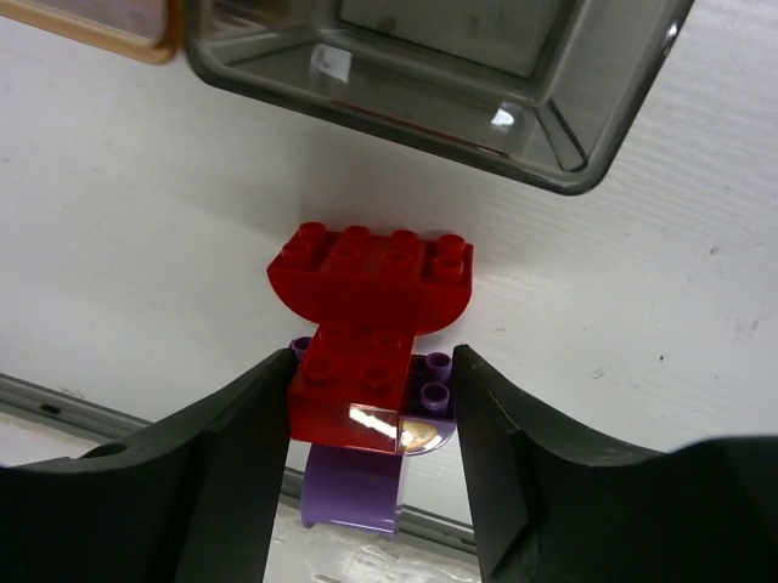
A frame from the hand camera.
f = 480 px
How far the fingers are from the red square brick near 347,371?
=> From the fingertips, the distance to the red square brick near 347,371 comes to 2 cm.
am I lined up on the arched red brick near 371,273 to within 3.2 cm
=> Yep.
